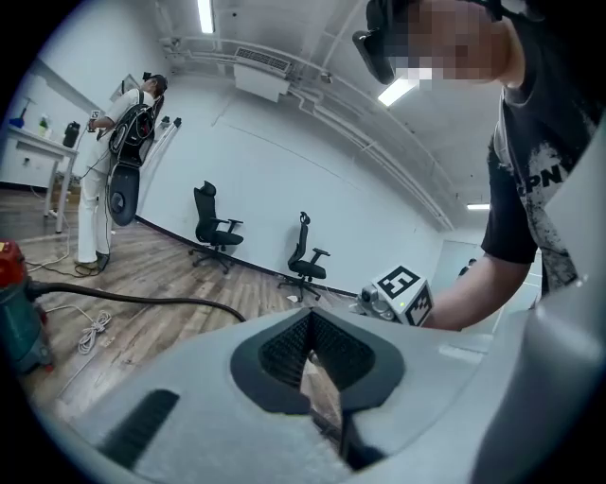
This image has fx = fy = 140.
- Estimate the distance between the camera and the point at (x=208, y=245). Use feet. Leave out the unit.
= 6.7
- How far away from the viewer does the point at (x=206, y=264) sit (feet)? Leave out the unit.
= 5.5
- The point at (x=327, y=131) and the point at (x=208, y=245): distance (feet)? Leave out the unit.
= 9.8
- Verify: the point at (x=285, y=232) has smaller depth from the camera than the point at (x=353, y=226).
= Yes.
